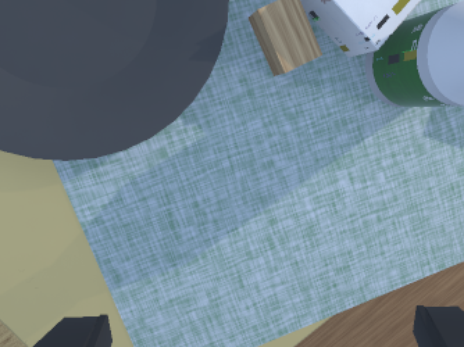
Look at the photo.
The sideways and vertical offset from the gripper's axis to the bottle is 5 inches right and 0 inches up.
Along its own axes, the gripper should go toward the plate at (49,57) by 6 inches left and 0 inches up.
From the fingertips, the distance to the box at (361,11) comes to 12 inches.
In the gripper's forward direction, the gap from the tips to point (104,160) measures 11 inches.
